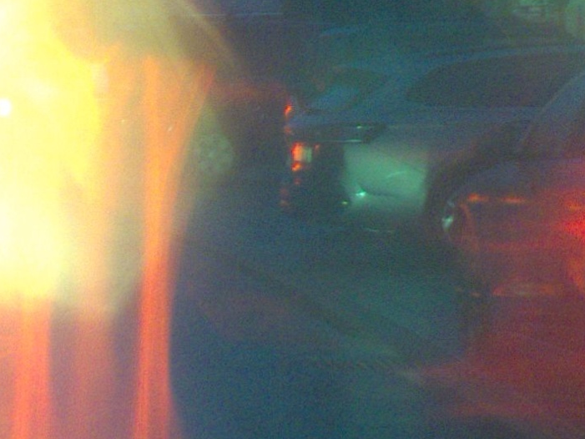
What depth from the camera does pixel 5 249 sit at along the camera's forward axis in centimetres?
3188

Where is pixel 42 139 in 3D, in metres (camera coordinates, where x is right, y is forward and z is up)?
(-2.81, 31.98, 0.89)

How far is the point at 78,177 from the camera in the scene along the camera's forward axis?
1260 inches

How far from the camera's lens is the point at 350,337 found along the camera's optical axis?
19104 millimetres

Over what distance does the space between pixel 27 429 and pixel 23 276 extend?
20.6m

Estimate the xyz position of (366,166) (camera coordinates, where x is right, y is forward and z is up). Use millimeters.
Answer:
(492, 19029, 349)

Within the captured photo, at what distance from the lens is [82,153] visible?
32.0 meters

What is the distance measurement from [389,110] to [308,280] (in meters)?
1.27

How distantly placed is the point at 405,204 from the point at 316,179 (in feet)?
2.12

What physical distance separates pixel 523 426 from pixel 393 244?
290 inches

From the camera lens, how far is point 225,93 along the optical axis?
31.1 m

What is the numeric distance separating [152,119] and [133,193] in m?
1.22

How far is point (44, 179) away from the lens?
31.8 metres

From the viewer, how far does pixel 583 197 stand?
11.0 metres

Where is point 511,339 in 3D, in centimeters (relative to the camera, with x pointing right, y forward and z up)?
(102, 1346, -55)

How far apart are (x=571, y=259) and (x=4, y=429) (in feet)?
7.91

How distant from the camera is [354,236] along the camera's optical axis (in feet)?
63.1

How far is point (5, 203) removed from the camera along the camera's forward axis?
31892mm
